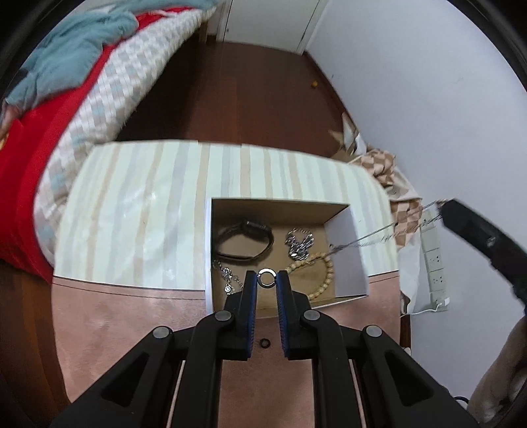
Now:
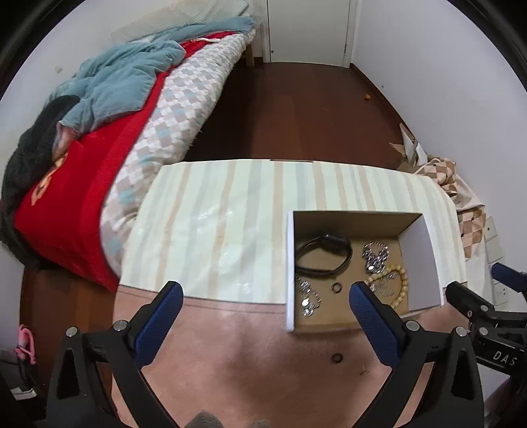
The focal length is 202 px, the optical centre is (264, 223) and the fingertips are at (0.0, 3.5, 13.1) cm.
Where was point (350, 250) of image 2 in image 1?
[271, 237]
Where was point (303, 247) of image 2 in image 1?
[224, 233]
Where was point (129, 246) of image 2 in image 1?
[60, 234]
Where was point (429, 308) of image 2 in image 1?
[355, 296]
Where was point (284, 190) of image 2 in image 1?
[209, 174]
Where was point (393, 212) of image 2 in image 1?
[318, 202]
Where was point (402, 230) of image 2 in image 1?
[329, 218]
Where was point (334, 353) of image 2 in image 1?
[261, 338]
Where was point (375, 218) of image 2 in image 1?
[299, 206]
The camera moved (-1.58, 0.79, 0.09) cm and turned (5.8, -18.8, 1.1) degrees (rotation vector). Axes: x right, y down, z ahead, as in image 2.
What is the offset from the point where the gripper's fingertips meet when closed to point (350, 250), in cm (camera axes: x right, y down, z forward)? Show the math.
In image 1: (271, 237)
Lens distortion: small
With the camera's turn undone = (271, 237) rotated by (-5.8, 18.8, -1.1) degrees = (342, 259)
Parallax in y = 259 - 250 = 9 px, too small to triangulate
Estimated depth ≈ 23.1 cm
Right of the camera ≈ 10.5 cm
Down from the camera ≈ 3.3 cm
From the fingertips = (right, down, depth) - fingertips = (10.5, 3.3, 23.1) - (0.0, 3.5, 13.1) = (10.5, -0.2, 10.0) cm
Between the fingers? no
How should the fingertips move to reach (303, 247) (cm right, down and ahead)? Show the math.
In image 1: (224, 233)
Lens distortion: too large to triangulate
Estimated depth ≈ 24.4 cm
Right of the camera = (x - centre x) * depth / focal length = (303 - 264) * 24.4 / 202 = 4.7 cm
Down from the camera = (y - centre y) * depth / focal length = (247 - 223) * 24.4 / 202 = 2.9 cm
From the fingertips = (right, down, depth) - fingertips = (4.7, 2.9, 24.4) - (0.0, 3.5, 13.1) = (4.7, -0.6, 11.3) cm
Between the fingers? no
